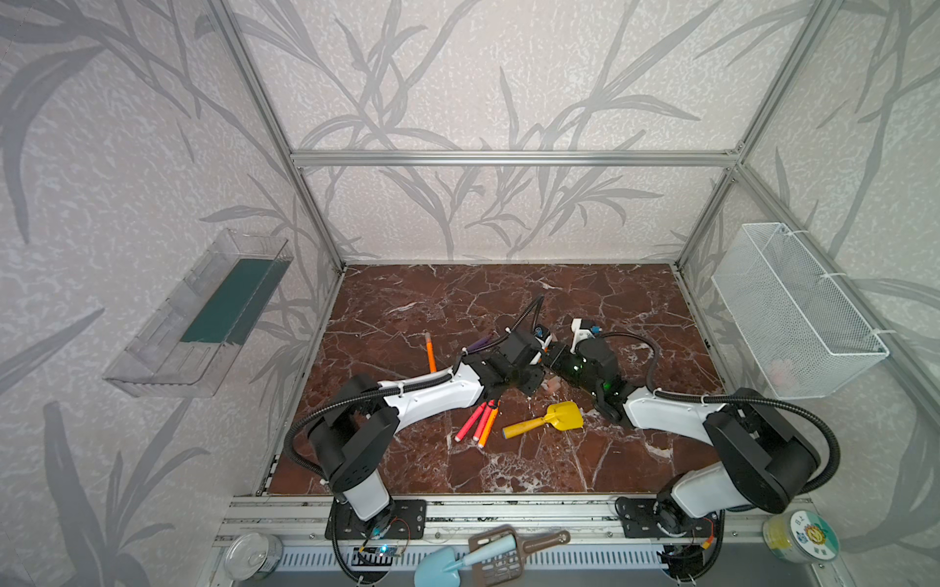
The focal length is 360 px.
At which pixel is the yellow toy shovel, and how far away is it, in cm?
(565, 416), 89.8 cm
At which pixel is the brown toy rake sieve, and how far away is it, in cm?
(481, 538), 72.9 cm
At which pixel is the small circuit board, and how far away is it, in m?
(388, 551), 0.715 m
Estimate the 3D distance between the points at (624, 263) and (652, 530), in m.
0.78
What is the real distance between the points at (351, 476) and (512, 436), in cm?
47.1
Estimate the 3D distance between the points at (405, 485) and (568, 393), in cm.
44.5
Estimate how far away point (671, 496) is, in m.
0.65
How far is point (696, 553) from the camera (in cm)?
72.5
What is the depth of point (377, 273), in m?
1.22
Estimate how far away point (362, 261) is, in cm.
126.5
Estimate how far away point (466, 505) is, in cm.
78.3
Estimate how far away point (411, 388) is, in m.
0.51
